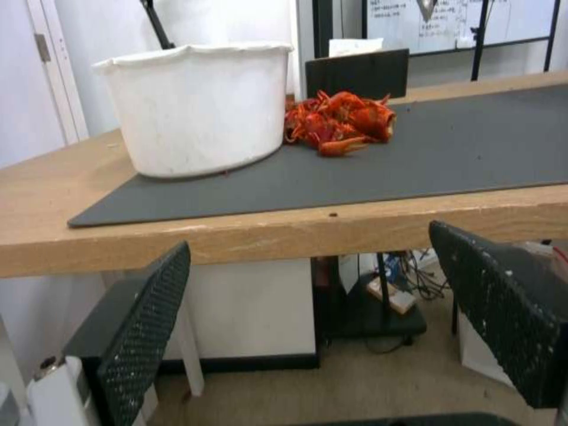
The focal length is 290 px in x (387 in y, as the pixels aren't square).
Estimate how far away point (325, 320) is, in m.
1.180
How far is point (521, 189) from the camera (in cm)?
19.8
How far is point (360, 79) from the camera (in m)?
0.645
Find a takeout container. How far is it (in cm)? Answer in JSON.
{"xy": [200, 108], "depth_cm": 26.5}
